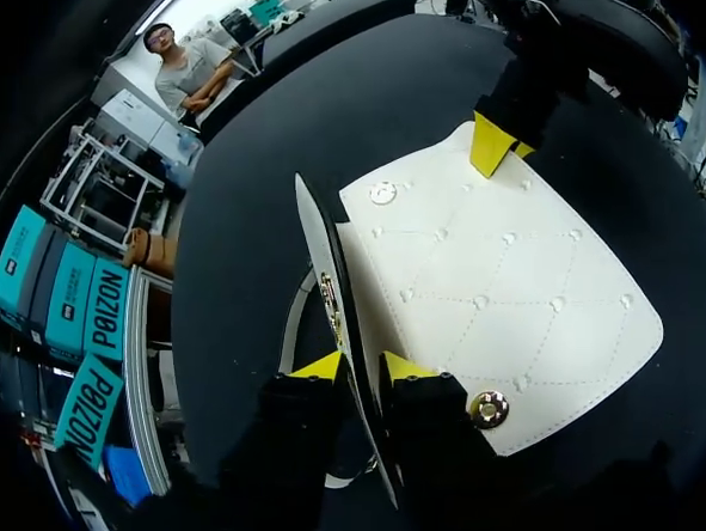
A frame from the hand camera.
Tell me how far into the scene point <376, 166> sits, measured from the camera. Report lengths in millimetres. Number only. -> 233
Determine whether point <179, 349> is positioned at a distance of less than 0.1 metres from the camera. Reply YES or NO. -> NO
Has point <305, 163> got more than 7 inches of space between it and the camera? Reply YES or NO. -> YES
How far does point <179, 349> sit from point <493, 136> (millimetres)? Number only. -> 441
